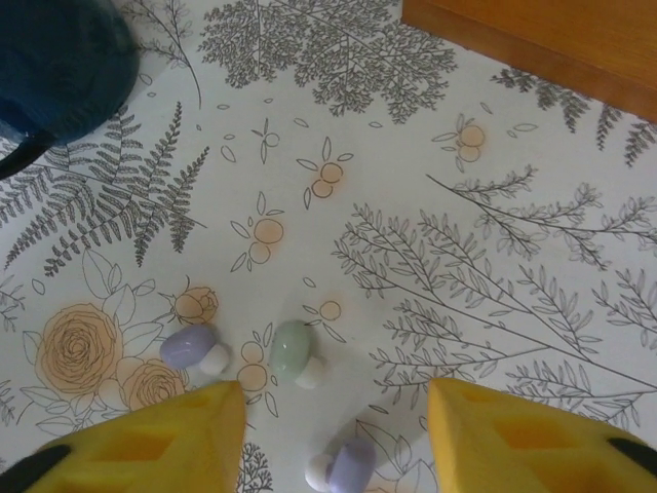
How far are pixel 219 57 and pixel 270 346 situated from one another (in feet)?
0.451

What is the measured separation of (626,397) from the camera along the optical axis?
5.79 inches

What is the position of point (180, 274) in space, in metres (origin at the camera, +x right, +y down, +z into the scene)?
(-0.066, 0.013, 0.176)

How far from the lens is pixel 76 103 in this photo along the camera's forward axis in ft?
0.558

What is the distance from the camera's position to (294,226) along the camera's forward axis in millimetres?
173

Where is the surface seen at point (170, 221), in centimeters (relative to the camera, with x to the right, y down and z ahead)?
(-7.2, -1.1, 18.0)

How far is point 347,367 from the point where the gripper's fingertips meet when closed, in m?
0.069

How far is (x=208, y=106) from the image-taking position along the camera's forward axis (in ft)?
0.614

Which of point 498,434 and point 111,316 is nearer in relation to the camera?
point 498,434

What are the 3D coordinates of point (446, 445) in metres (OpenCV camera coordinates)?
(0.024, 0.041, 0.082)

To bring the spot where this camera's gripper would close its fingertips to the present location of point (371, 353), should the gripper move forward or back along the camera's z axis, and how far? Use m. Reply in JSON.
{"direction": "forward", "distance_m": 0.067}

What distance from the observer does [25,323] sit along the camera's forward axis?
18.1cm

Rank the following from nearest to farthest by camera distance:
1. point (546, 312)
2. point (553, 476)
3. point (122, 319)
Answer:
1. point (553, 476)
2. point (546, 312)
3. point (122, 319)

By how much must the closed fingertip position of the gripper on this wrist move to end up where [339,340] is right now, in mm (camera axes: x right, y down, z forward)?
(2, 3, 70)

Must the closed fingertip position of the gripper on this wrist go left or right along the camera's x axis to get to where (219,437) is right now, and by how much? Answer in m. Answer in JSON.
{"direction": "left", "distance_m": 0.022}

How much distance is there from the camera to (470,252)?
0.532 feet

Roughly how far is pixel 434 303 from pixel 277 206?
0.254ft

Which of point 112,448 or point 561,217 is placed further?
point 561,217

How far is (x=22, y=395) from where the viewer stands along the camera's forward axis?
6.91 inches

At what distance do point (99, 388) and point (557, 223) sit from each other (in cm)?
20.5

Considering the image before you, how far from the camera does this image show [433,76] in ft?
0.578

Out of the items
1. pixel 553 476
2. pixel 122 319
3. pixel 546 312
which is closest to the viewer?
pixel 553 476

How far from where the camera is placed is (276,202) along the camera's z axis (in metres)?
0.176

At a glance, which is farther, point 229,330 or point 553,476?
point 229,330

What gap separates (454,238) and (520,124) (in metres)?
0.057

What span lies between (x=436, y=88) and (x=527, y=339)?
111 millimetres

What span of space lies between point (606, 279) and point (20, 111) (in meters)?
0.239
